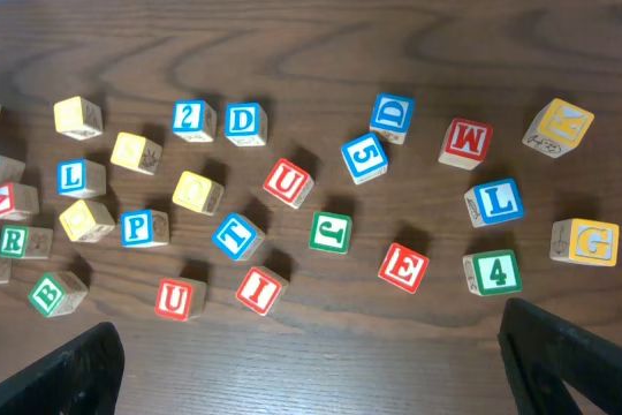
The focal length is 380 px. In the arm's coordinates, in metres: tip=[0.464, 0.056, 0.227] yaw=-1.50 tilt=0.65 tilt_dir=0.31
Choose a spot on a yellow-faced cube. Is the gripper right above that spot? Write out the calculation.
Yellow-faced cube: at (198, 194)
Where the gripper would land: (346, 299)
Gap right in the image ≈ -0.124 m
Gap up in the image ≈ 0.088 m
Image right, in the arm's axes = (cos(yaw), sin(yaw)) = (cos(-1.50), sin(-1.50)) = (0.071, -0.997)
Image up, in the arm's axes = (-sin(yaw), cos(yaw)) = (0.997, 0.071)
Move = gap right * image right + gap up * image up = -0.124 * (0.071, -0.997) + 0.088 * (0.997, 0.071) = (0.079, 0.130) m
Target = tip + move = (0.464, 0.056) + (0.079, 0.130) = (0.543, 0.186) m
Distance to move = sqrt(0.079^2 + 0.130^2) = 0.152 m
Lined up (within 0.02 m)? 0.152 >= 0.02, so no
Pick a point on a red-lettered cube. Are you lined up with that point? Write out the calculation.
Red-lettered cube: at (406, 264)
Where the gripper would land: (346, 299)
Gap right in the image ≈ 0.048 m
Gap up in the image ≈ 0.028 m
Image right, in the arm's axes = (cos(yaw), sin(yaw)) = (cos(-1.50), sin(-1.50)) = (0.071, -0.997)
Image up, in the arm's axes = (-sin(yaw), cos(yaw)) = (0.997, 0.071)
Move = gap right * image right + gap up * image up = 0.048 * (0.071, -0.997) + 0.028 * (0.997, 0.071) = (0.031, -0.046) m
Target = tip + move = (0.464, 0.056) + (0.031, -0.046) = (0.495, 0.010) m
Distance to move = sqrt(0.031^2 + (-0.046)^2) = 0.055 m
Lined up (within 0.02 m)? 0.055 >= 0.02, so no
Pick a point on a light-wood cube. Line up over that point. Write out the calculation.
Light-wood cube: at (77, 114)
Where the gripper would land: (346, 299)
Gap right in the image ≈ -0.255 m
Gap up in the image ≈ 0.170 m
Image right, in the arm's axes = (cos(yaw), sin(yaw)) = (cos(-1.50), sin(-1.50)) = (0.071, -0.997)
Image up, in the arm's axes = (-sin(yaw), cos(yaw)) = (0.997, 0.071)
Move = gap right * image right + gap up * image up = -0.255 * (0.071, -0.997) + 0.170 * (0.997, 0.071) = (0.151, 0.266) m
Target = tip + move = (0.464, 0.056) + (0.151, 0.266) = (0.615, 0.322) m
Distance to move = sqrt(0.151^2 + 0.266^2) = 0.306 m
Lined up before the move (within 0.02 m)? 0.306 >= 0.02, so no
